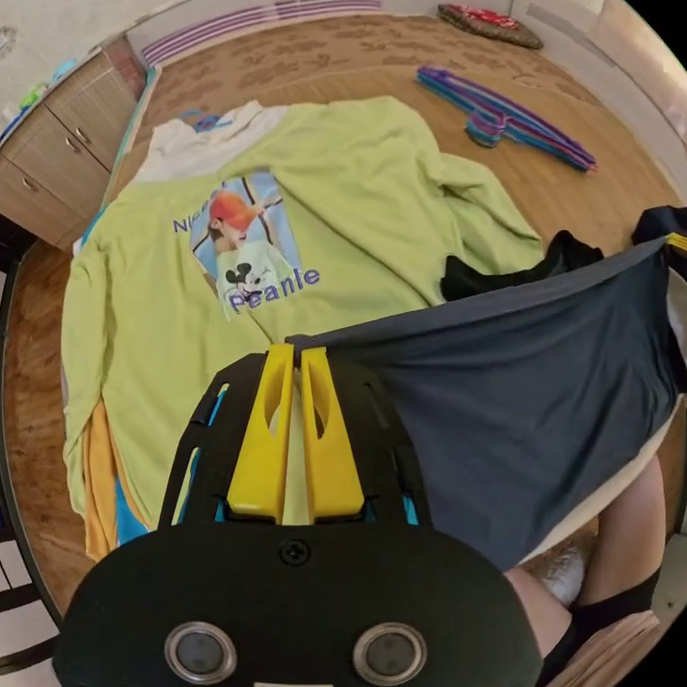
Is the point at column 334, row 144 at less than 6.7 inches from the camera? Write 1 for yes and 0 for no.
0
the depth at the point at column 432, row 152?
12.1 inches
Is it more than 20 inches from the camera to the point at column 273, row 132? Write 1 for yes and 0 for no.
0
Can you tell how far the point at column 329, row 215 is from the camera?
10.2 inches
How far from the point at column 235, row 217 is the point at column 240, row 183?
2.0 inches
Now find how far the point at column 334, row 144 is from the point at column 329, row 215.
4.1 inches
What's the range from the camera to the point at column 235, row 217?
10.7 inches
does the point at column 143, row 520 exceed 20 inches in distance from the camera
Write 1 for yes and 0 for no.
0
